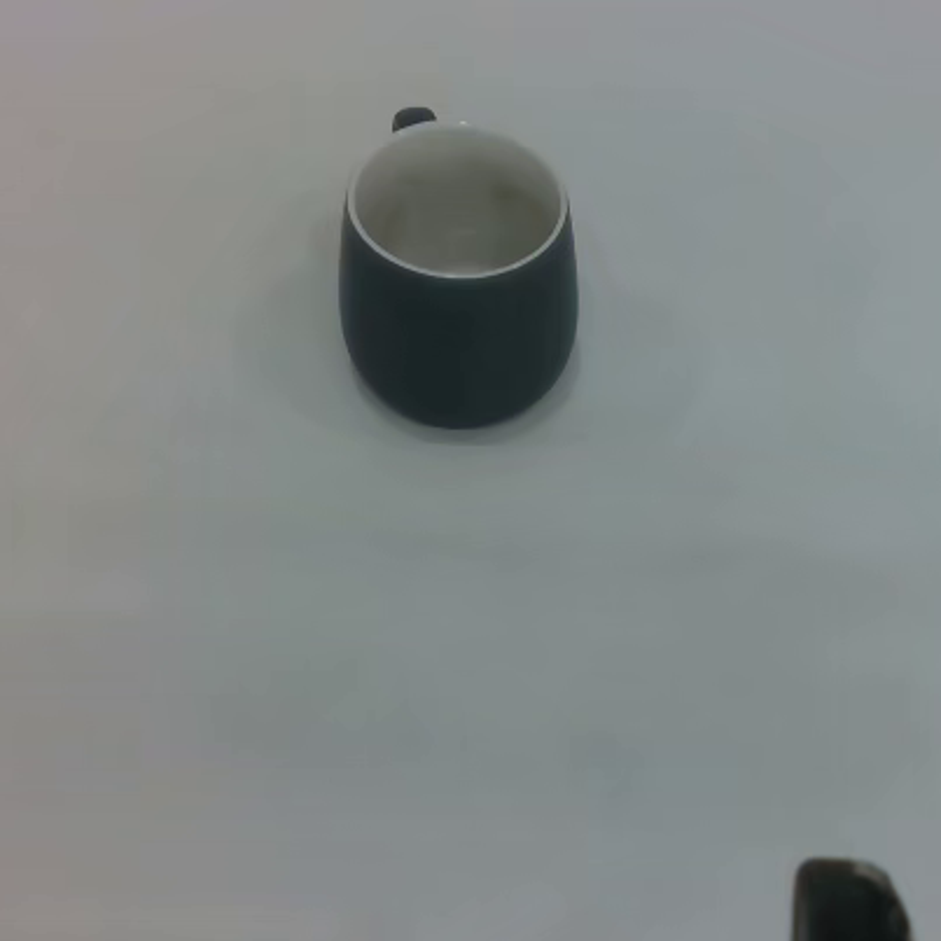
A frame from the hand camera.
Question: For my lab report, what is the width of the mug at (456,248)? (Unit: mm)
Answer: 90 mm, roughly.

